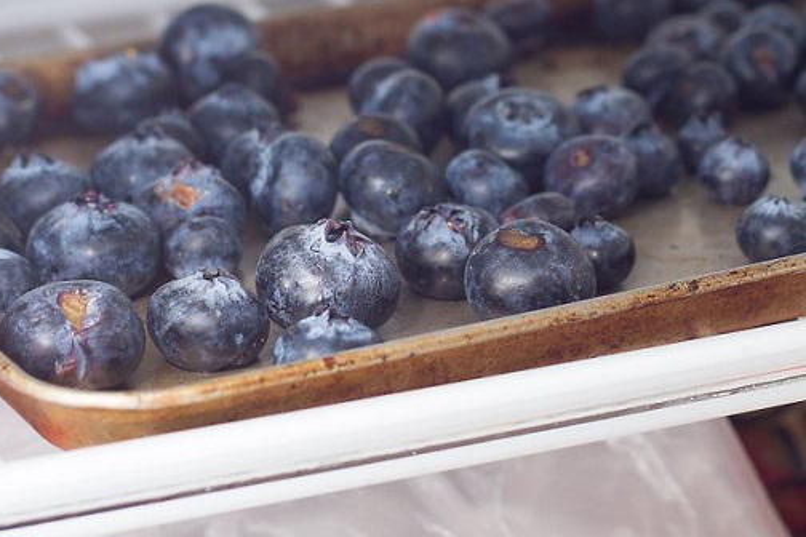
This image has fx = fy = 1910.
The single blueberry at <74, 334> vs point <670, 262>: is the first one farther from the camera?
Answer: no
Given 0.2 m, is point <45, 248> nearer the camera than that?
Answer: no
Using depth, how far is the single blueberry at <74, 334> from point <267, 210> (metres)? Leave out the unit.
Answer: 0.04
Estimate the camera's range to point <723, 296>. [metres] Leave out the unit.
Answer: 0.23
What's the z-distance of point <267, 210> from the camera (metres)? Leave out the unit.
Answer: 0.26
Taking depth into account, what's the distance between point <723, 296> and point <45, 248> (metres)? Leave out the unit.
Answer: 0.09
